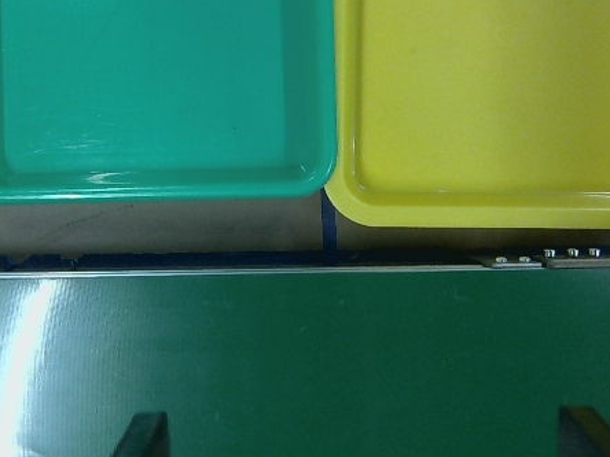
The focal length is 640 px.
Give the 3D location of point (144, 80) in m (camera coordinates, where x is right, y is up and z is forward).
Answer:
(-0.110, 0.102, 0.437)

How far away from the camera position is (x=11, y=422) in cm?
38.7

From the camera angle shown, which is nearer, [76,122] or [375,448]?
[375,448]

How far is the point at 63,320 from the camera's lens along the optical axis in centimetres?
38.3

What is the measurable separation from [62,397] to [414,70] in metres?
0.311

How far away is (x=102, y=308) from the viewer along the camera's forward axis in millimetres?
383

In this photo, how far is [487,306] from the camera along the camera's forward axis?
0.389 m

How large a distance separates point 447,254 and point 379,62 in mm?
145

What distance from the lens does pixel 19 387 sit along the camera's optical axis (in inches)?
15.19

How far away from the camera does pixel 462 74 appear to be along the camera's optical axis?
44.5 centimetres

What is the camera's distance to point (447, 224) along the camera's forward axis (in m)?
0.426

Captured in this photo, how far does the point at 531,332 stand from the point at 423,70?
19.0 centimetres

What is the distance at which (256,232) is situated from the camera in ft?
1.483

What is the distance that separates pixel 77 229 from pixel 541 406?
1.070ft

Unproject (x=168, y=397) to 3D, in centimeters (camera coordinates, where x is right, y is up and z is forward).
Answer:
(-8.2, -10.1, 38.8)

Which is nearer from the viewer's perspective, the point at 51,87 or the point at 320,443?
the point at 320,443

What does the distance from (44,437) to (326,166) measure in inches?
9.33

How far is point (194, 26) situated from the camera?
0.435m

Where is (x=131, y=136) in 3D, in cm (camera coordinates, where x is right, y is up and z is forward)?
(-12.0, 6.4, 43.9)

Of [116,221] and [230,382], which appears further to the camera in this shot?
[116,221]

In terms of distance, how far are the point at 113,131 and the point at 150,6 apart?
0.090 metres
